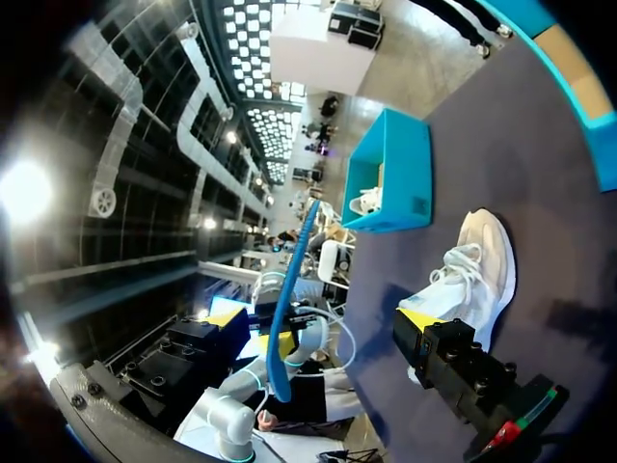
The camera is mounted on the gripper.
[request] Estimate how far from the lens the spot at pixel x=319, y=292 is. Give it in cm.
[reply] roughly 338.1 cm
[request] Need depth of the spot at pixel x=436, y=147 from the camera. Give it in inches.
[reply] roughly 16.9 in
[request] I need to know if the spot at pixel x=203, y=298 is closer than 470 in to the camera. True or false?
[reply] true
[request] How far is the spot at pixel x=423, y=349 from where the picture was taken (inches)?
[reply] roughly 2.8 in
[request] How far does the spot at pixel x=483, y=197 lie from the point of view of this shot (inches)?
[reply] roughly 10.9 in
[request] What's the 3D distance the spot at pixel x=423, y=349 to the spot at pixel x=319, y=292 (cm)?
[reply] roughly 343.1 cm
